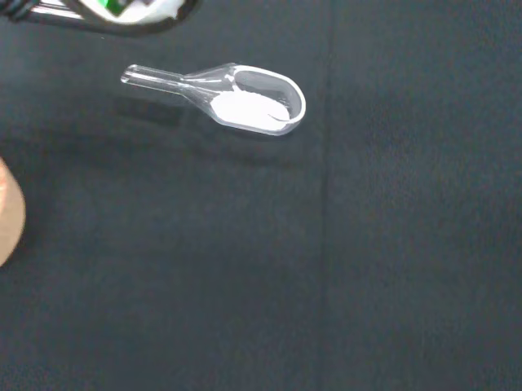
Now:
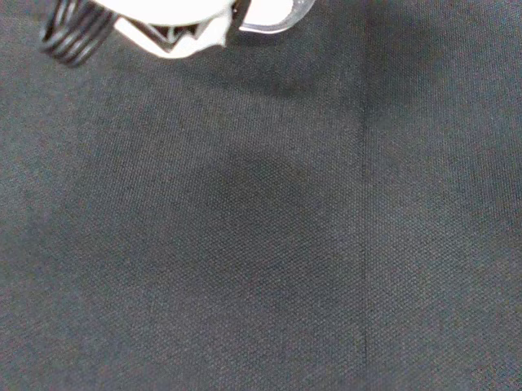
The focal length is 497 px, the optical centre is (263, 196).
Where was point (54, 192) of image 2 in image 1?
[169, 218]
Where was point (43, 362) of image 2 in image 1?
[173, 301]
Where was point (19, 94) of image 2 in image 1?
[144, 164]
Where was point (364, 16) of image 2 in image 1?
[327, 124]
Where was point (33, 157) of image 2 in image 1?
[156, 200]
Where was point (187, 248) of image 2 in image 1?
[237, 248]
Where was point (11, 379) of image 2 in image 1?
[159, 308]
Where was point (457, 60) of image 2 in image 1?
[375, 151]
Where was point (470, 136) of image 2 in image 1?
[379, 194]
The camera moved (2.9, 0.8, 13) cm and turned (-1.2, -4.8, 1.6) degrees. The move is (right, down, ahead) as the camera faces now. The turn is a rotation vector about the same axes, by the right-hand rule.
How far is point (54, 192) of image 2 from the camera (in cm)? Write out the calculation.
Same point in image 1: (169, 218)
Lens distortion: small
Without the rotation = (169, 218) rotated by (1.2, 4.8, -1.6) degrees = (212, 209)
Parallax in x = 212 - 54 = 158 px
Pixels from centre = 212 - 263 = -51 px
Depth = (focal length · move right - pixels from centre · move ahead) / parallax = (497 · 2.9 - (-51) · 13) / 158 = (1441.3 - (-663)) / 158 = 2104.3 / 158 = 13.3 cm
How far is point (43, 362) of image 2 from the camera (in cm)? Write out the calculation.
Same point in image 1: (173, 301)
Lens distortion: small
Without the rotation = (173, 301) rotated by (1.2, 4.8, -1.6) degrees = (219, 291)
Parallax in x = 219 - 43 = 176 px
Pixels from centre = 219 - 263 = -44 px
Depth = (focal length · move right - pixels from centre · move ahead) / parallax = (497 · 2.9 - (-44) · 13) / 176 = (1441.3 - (-572)) / 176 = 2013.3 / 176 = 11.4 cm
